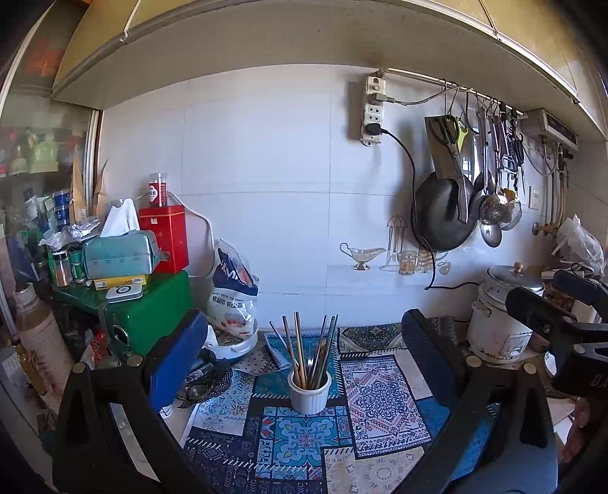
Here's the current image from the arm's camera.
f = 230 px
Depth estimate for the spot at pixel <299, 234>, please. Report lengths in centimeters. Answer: Depth: 64.1 centimeters.
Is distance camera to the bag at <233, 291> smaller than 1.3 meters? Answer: yep
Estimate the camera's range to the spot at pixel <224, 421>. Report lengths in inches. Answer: Estimated at 15.1 inches.
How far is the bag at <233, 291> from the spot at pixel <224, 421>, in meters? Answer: The distance is about 0.329 meters.
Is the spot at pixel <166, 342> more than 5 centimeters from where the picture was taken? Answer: yep
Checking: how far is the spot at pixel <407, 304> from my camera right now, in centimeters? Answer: It's roughly 67.8 centimeters from the lens.
